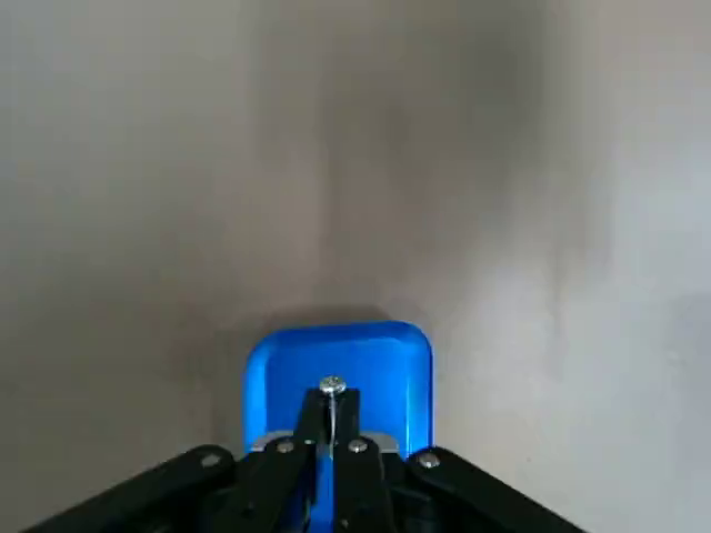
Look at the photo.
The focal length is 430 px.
Depth reading at pixel 253,192? [centimetres] Roughly is fine. 18
What's the depth to the small blue tray at pixel 383,358? [centimetres] Roughly is fine. 19
What's the as-the-crow-flies distance from the long screw at pixel 332,388 to the small blue tray at pixel 383,358? [centimetres] Roughly is fine. 5
